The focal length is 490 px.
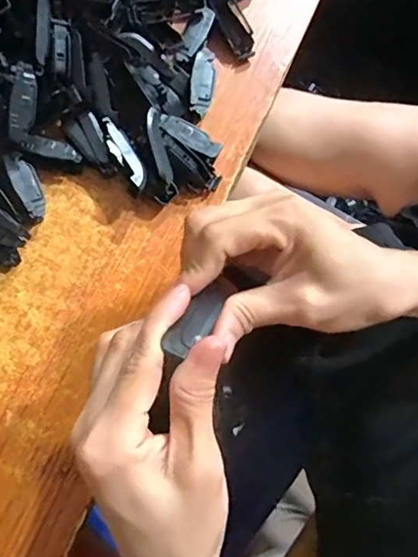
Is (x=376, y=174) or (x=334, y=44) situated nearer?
(x=376, y=174)

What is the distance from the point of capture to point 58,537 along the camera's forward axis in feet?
0.942

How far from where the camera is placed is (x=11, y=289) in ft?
0.988

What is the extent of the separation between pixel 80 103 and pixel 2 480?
0.771ft

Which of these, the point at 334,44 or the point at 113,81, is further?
the point at 334,44

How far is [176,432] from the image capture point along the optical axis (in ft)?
0.701

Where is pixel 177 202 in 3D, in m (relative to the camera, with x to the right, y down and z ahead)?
(-0.022, -0.053, 0.326)

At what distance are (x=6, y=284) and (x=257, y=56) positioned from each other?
0.800ft

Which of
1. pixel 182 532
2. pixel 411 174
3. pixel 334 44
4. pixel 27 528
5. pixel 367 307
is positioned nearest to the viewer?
pixel 182 532

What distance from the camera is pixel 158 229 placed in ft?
1.048

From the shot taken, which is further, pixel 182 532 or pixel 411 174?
pixel 411 174

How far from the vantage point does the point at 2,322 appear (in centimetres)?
29.8

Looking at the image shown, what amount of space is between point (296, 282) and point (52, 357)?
158 mm

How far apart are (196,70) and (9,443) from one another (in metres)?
0.270

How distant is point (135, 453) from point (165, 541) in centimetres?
3.5

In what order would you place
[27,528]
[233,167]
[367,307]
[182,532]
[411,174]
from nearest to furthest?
[182,532] → [367,307] → [27,528] → [233,167] → [411,174]

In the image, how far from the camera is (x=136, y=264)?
0.315 meters

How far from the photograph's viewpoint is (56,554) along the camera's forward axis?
0.934 feet

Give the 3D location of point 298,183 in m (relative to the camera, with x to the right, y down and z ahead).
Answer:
(0.082, -0.090, 0.459)

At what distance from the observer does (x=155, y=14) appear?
33.0cm

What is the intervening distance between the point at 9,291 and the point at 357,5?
2.455 ft

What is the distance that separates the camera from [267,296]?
24.3 centimetres

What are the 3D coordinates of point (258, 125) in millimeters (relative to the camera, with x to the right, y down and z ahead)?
(34, -111, 345)
